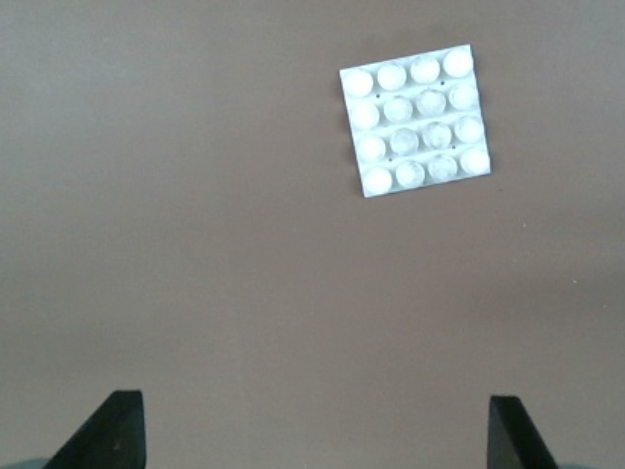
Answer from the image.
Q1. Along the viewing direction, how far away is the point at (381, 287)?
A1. 0.605 m

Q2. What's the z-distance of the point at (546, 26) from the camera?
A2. 0.535 m

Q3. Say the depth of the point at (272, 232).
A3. 0.603 m

